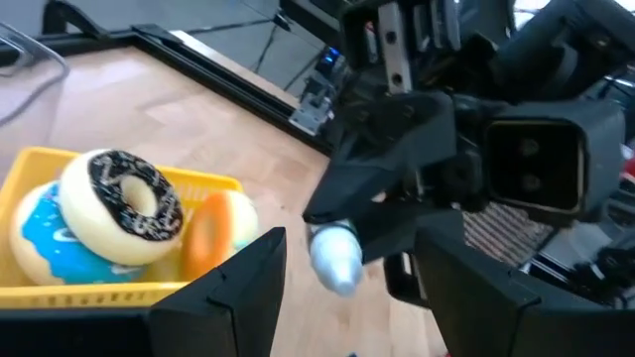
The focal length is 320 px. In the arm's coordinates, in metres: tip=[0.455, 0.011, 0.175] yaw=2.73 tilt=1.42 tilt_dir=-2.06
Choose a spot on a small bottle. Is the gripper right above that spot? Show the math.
Small bottle: at (333, 244)
Spot straight below the gripper: (349, 238)
Error right in the picture ≈ -0.006 m
Error up in the picture ≈ -0.005 m
Picture right, in the arm's axes = (cos(yaw), sin(yaw)) = (cos(2.73), sin(2.73)) = (-0.916, 0.400)
Picture up, in the arm's axes = (-sin(yaw), cos(yaw)) = (-0.400, -0.916)
Move = error right · picture right + error up · picture up = -0.006 · (-0.916, 0.400) + (-0.005) · (-0.400, -0.916) = (0.007, 0.002) m
Goal = tip + move = (0.455, 0.011) + (0.007, 0.002) = (0.462, 0.013) m
Distance to move = √(0.007² + 0.002²) = 0.007 m
Lined up (within 0.02 m)? 0.007 < 0.02, so yes
